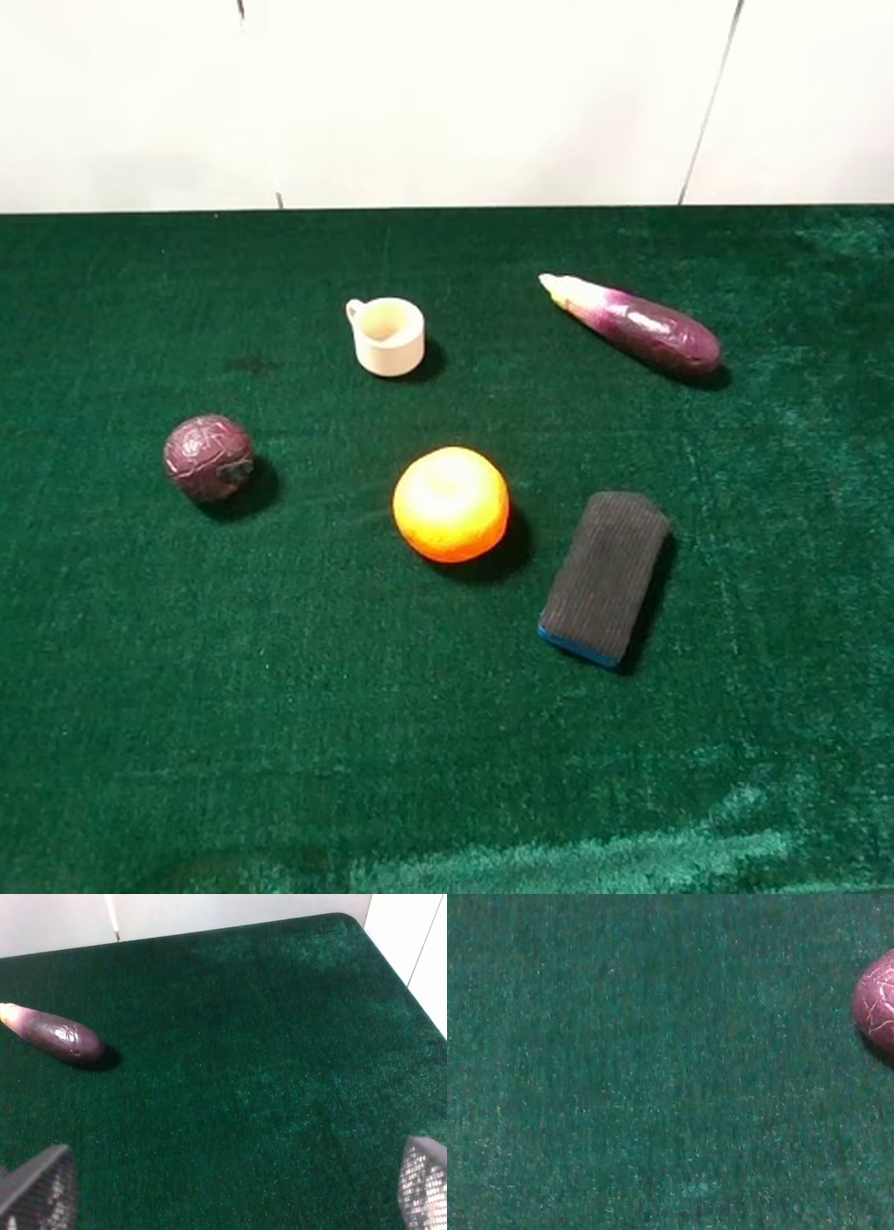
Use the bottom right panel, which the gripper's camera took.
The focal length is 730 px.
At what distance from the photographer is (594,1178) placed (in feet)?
1.226

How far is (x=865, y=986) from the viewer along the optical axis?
399 millimetres

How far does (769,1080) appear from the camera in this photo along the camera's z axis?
409 millimetres

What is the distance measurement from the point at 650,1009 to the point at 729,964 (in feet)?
0.194

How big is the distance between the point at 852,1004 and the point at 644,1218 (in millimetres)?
180

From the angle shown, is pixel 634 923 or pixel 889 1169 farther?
pixel 634 923

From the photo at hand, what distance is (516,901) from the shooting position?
468 mm

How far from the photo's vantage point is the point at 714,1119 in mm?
395

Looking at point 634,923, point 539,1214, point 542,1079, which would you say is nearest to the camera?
point 539,1214

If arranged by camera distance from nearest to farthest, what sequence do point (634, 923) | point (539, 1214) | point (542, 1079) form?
1. point (539, 1214)
2. point (542, 1079)
3. point (634, 923)

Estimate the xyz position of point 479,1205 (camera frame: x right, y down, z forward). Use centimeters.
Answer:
(-9.5, 7.1, 36.4)

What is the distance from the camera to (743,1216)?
1.211 ft

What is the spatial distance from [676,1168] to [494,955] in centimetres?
17.6

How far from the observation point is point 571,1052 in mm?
412

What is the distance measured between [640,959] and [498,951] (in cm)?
8.8

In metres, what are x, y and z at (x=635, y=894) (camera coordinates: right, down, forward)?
(-0.022, -0.110, 0.476)

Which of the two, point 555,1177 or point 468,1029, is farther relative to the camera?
point 468,1029

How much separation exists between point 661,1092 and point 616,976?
8.4 centimetres

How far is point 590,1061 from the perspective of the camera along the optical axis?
410 millimetres

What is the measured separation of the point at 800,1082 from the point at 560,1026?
0.458ft

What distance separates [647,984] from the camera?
0.439 m

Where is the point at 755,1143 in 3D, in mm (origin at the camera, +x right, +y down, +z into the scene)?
(45, 43, 390)

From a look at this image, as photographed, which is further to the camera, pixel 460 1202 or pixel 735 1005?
pixel 735 1005
